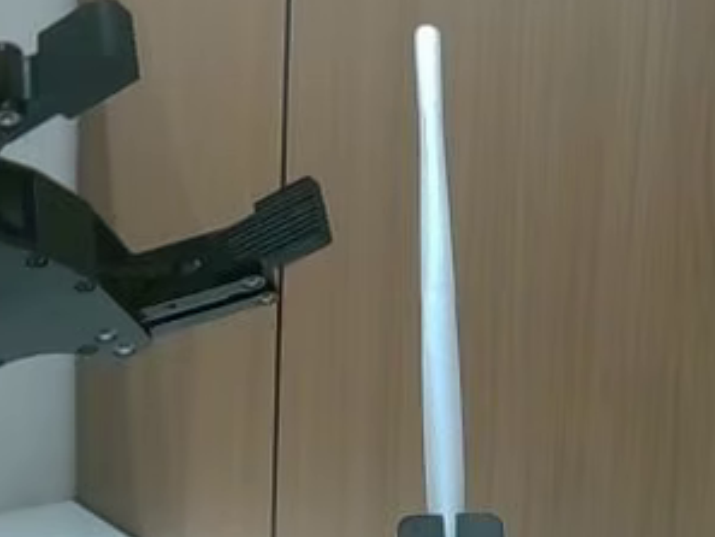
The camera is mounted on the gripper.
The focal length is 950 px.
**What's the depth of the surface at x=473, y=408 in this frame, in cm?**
52.8

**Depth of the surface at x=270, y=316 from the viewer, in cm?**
67.5

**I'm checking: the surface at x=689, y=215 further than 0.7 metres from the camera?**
no

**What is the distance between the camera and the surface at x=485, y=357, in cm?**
52.1

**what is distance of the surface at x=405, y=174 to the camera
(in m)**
0.563

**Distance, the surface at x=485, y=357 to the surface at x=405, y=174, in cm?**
12.0

